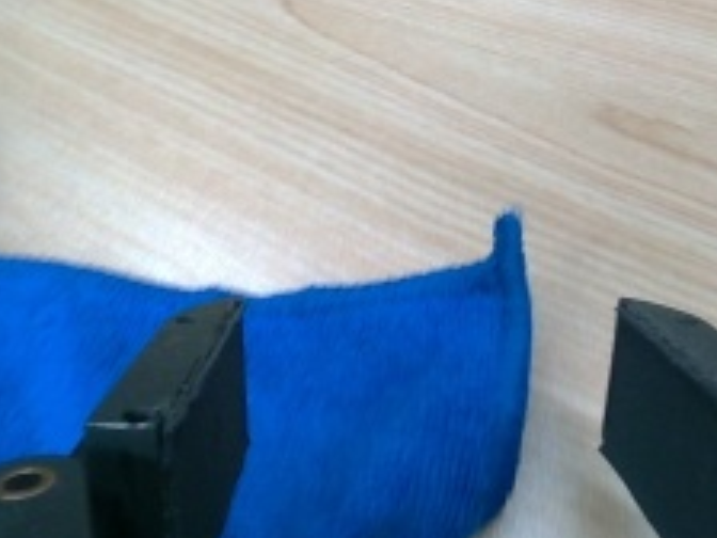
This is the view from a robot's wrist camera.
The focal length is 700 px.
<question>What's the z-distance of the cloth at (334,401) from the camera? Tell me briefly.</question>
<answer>The cloth at (334,401) sits 11.7 cm from the camera.</answer>
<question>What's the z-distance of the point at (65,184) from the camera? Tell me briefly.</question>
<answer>The point at (65,184) sits 17.2 cm from the camera.</answer>
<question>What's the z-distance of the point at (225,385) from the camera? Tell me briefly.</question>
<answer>The point at (225,385) sits 8.5 cm from the camera.</answer>
